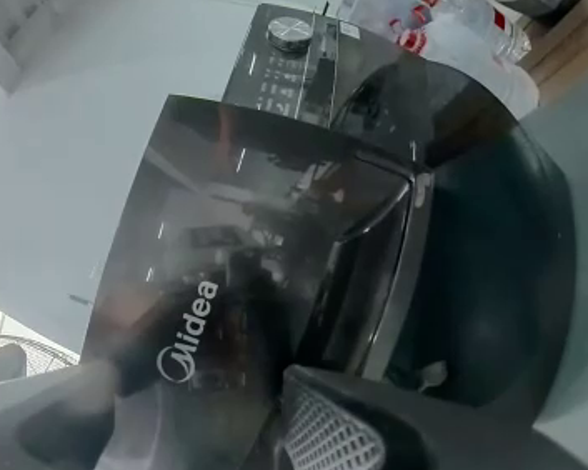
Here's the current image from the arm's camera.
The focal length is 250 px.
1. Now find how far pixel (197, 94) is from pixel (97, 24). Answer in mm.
1031
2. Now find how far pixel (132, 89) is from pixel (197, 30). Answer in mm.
588
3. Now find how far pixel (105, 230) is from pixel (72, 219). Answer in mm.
182
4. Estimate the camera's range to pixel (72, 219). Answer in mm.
806
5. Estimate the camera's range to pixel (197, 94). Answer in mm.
1119
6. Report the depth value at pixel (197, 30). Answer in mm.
1228
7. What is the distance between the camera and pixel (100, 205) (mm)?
862
